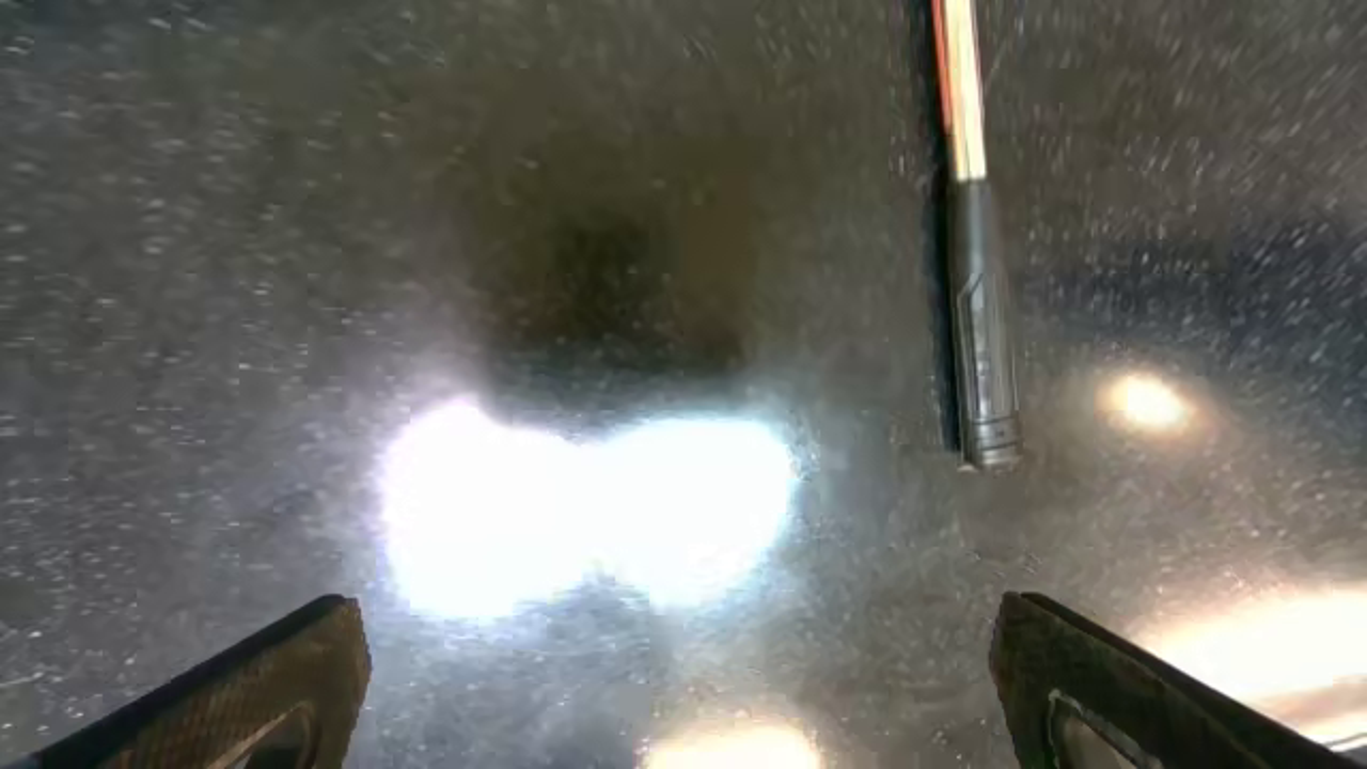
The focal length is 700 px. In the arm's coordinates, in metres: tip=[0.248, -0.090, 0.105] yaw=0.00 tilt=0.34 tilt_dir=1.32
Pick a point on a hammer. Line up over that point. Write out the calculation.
Hammer: pixel (972, 278)
Where the gripper would land: (653, 439)
Gap right in the image: about 0.089 m
Gap up in the image: about 0.047 m
Image right, in the arm's axes = (cos(yaw), sin(yaw)) = (cos(0.00), sin(0.00)) = (1.000, 0.000)
Image up, in the arm's axes = (-sin(yaw), cos(yaw)) = (0.000, 1.000)
Move = gap right * image right + gap up * image up = 0.089 * (1.000, 0.000) + 0.047 * (0.000, 1.000) = (0.089, 0.047) m
Target = tip + move = (0.248, -0.090) + (0.089, 0.047) = (0.337, -0.043) m
Length of the move = sqrt(0.089^2 + 0.047^2) = 0.101 m
Lined up to begin with (within 0.02 m)? 0.101 >= 0.02, so no
